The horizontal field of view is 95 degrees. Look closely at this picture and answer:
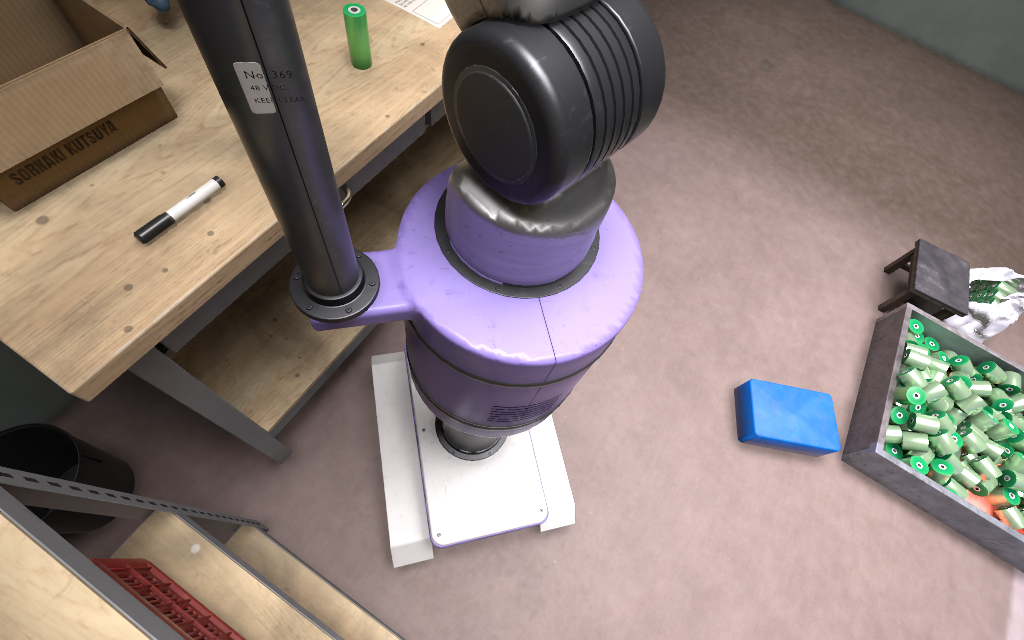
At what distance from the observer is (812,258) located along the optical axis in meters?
2.037

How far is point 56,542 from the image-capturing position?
458 millimetres

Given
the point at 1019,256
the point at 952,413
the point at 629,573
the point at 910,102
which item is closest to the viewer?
the point at 629,573

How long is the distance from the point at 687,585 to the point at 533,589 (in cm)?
45.8

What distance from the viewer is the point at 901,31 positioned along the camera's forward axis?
9.818ft

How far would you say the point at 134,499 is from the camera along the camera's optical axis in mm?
733

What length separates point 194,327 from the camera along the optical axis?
74.0 centimetres

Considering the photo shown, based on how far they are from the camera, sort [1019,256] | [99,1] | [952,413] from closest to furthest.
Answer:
1. [99,1]
2. [952,413]
3. [1019,256]

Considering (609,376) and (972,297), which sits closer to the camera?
(609,376)

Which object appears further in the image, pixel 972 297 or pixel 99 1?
pixel 972 297

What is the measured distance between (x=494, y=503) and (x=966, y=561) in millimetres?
1599

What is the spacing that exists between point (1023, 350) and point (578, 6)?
8.823 ft

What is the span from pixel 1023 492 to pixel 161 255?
8.066 ft

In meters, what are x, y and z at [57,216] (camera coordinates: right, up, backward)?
(-0.611, 0.139, -0.636)

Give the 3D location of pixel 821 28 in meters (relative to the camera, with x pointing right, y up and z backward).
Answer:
(1.899, 1.789, -2.903)

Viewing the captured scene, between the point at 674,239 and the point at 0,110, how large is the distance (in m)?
1.906

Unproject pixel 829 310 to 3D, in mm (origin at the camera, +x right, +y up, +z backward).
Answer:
(1290, 39, -1923)

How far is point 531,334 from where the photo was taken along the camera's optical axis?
0.498 meters

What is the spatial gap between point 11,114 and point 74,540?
1169 millimetres

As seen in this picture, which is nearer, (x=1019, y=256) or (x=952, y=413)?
(x=952, y=413)

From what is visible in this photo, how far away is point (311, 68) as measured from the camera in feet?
2.726

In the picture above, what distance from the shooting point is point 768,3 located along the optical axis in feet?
9.655

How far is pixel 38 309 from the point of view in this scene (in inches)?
22.74
